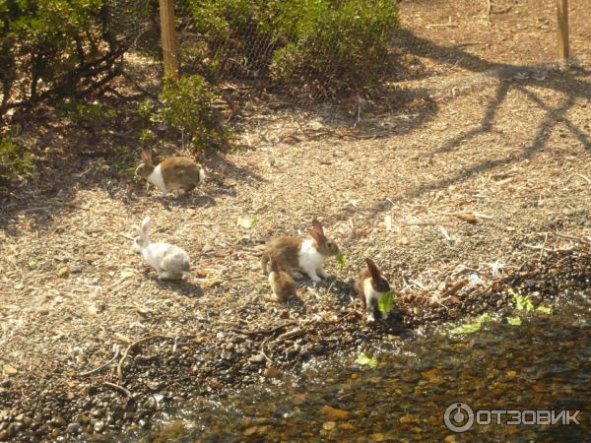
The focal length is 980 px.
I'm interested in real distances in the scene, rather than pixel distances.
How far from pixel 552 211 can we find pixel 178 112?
3.55 m

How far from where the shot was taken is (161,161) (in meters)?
8.98

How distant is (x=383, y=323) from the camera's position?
23.5 ft

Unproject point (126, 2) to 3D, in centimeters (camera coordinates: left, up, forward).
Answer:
(167, 217, 964)

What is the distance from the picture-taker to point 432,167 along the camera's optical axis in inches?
362

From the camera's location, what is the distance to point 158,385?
647 centimetres

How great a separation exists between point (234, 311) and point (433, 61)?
18.9 feet

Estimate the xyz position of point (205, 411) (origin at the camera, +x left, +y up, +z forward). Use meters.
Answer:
(0.58, -1.22, 6.26)

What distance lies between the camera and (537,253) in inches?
314

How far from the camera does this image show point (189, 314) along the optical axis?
7059 mm

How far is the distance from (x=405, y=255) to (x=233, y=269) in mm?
1388

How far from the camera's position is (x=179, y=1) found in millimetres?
10195

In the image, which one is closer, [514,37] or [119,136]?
[119,136]

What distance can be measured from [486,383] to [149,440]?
2.24m

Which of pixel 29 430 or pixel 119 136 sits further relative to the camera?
pixel 119 136

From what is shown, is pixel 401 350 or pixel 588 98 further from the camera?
pixel 588 98

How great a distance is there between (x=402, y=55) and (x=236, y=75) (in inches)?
91.9

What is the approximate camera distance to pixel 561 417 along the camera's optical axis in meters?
6.02

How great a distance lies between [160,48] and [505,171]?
366 cm

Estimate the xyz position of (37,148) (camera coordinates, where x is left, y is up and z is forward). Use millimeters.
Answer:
(2424, 691, 9180)

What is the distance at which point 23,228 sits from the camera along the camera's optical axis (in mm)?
8078

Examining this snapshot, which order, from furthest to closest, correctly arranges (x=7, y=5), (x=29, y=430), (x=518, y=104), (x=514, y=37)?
(x=514, y=37) → (x=518, y=104) → (x=7, y=5) → (x=29, y=430)

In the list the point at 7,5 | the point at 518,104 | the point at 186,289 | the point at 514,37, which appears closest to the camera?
the point at 186,289
